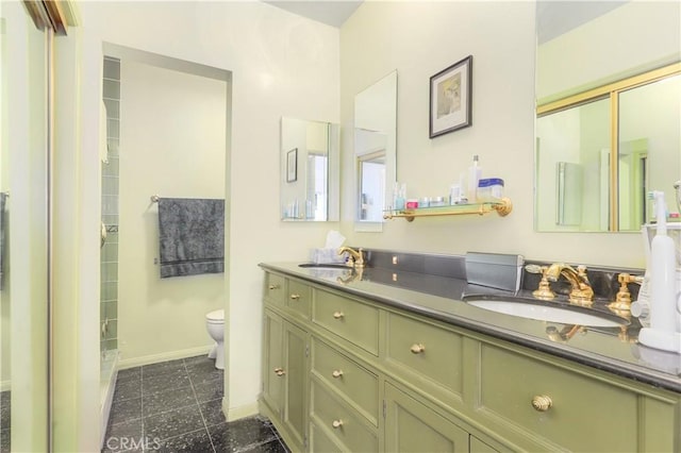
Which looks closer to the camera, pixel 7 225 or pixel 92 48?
pixel 7 225

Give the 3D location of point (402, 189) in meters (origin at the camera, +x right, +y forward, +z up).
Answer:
(0.34, 1.84, 0.20)

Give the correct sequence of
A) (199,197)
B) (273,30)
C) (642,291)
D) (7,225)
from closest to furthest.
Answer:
(642,291) → (7,225) → (273,30) → (199,197)

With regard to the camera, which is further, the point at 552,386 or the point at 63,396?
the point at 63,396

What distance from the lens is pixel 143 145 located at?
283 centimetres

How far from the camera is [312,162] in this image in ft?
7.73

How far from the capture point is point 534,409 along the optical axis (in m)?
0.67

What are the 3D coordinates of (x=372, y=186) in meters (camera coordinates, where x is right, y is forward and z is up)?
(0.20, 2.15, 0.25)

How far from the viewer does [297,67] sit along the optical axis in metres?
2.32

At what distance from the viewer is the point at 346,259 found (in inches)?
87.0

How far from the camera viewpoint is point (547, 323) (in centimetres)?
76

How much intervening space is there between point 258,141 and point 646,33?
185 centimetres

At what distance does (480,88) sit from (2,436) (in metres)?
2.26

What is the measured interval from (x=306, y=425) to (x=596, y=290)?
4.13ft

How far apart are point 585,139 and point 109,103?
2977 millimetres

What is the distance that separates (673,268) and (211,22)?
2350 mm

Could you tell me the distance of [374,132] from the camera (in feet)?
6.99

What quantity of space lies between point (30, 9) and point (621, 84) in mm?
2127

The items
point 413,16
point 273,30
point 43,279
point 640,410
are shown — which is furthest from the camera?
point 273,30

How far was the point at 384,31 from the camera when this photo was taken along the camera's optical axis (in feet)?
6.77

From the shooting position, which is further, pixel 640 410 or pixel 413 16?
pixel 413 16

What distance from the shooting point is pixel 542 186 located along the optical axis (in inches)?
49.4

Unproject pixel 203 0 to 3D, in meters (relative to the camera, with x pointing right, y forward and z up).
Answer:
(-0.80, 1.99, 1.32)
